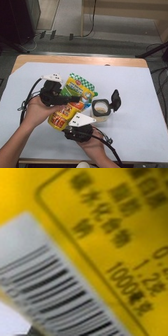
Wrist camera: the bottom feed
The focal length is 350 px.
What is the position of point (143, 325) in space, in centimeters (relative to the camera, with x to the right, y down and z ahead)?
(0.9, 1.2, 5.4)

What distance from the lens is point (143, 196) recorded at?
45mm

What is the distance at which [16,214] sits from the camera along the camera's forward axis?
48 mm

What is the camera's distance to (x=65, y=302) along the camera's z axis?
54 mm

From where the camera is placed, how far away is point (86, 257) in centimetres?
4.9

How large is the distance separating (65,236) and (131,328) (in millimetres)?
18

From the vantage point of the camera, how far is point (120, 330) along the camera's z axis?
0.181 feet

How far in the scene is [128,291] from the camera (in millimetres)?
52

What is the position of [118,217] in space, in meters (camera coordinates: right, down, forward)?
(0.005, -0.005, 0.047)

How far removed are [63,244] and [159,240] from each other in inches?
0.52

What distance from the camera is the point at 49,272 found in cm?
5.1

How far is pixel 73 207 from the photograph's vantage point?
4.6cm

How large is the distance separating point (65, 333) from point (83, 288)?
1.1 centimetres

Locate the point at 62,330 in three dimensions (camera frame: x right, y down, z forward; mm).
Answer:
(-3, 13, 58)

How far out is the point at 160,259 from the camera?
0.162ft
